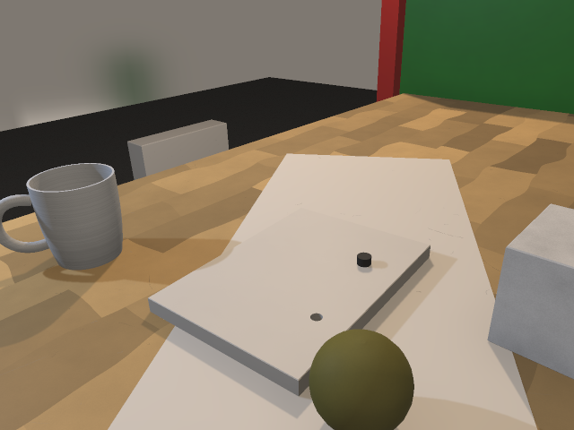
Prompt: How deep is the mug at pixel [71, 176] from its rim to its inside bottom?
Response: 77 mm

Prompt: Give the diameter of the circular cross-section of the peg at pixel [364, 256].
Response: 12 mm

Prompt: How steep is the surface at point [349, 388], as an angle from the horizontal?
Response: 51 deg

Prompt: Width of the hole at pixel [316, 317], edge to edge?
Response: 9 mm

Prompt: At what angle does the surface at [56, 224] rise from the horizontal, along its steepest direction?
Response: 87 deg

